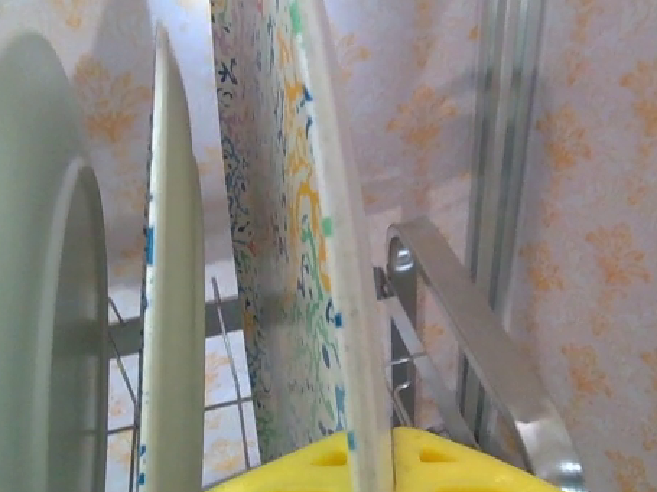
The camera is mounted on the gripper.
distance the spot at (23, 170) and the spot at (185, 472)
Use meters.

0.084

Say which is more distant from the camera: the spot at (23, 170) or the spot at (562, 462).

spot at (562, 462)

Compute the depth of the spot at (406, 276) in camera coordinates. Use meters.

0.368

